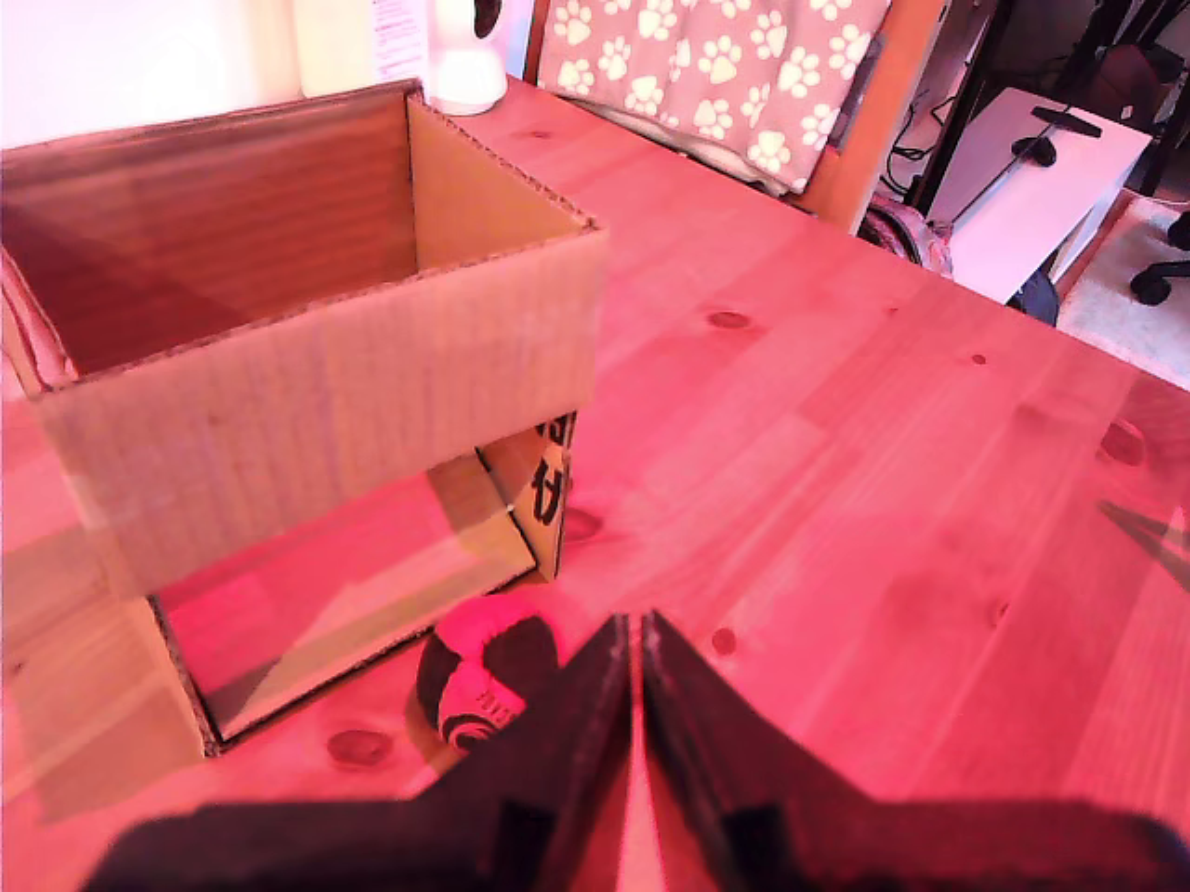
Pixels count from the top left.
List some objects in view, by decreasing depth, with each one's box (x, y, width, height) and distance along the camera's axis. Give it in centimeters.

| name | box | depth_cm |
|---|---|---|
| white desk | [930, 89, 221, 214] | 134.6 |
| paw print fabric | [539, 0, 352, 191] | 63.4 |
| black and pink ball | [416, 593, 144, 158] | 29.3 |
| cardboard box | [2, 84, 606, 667] | 21.6 |

